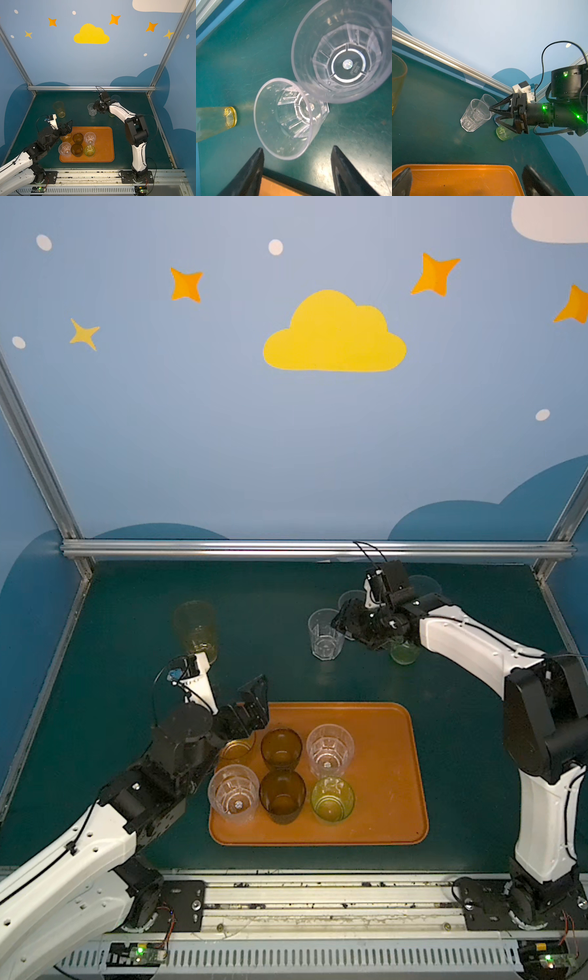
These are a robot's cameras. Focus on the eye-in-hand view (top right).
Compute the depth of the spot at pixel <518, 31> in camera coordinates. Roughly 545 millimeters.
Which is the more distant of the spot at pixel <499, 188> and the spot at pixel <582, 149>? Probably the spot at pixel <582, 149>.
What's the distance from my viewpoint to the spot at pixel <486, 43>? 525 millimeters, roughly.
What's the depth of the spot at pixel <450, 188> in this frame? Close to 225 millimeters.
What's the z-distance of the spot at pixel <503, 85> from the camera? Roughly 667 millimeters from the viewpoint.
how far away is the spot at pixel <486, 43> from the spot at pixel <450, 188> Just about 521 millimeters.
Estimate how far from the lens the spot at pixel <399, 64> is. Close to 190 millimeters.
